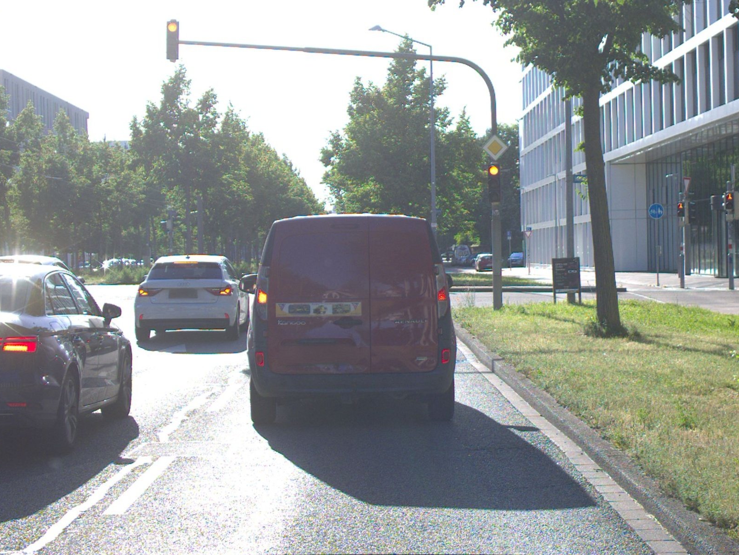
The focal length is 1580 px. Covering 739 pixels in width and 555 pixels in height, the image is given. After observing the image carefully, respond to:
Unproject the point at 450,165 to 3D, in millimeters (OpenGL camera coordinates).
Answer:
(3925, 5411, -76800)

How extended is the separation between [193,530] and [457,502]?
166 cm

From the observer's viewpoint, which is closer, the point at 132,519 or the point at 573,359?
the point at 132,519

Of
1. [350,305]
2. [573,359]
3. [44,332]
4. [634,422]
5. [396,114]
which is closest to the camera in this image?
[44,332]

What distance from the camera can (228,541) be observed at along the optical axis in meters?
8.28

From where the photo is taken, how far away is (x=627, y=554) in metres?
7.85

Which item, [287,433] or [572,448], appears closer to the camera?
[572,448]

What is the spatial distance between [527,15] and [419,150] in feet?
172

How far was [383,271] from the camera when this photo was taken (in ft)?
42.4

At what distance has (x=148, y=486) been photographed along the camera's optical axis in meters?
10.3

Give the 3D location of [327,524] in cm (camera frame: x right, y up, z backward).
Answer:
(-23, -134, -865)

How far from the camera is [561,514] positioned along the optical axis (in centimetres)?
898

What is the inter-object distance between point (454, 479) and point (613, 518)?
5.76ft

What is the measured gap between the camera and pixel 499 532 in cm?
845

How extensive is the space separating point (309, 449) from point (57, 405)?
207 centimetres

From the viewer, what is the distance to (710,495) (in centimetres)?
870

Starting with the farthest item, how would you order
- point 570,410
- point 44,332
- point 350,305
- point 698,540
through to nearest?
point 570,410
point 350,305
point 44,332
point 698,540

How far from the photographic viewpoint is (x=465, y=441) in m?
12.5

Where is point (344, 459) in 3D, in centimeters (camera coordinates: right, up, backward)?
(-18, -129, -1135)

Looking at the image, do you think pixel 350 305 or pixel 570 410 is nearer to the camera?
pixel 350 305

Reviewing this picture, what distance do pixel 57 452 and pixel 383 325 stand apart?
9.76 ft

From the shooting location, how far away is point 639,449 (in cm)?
1089

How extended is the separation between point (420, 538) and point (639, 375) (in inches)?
351
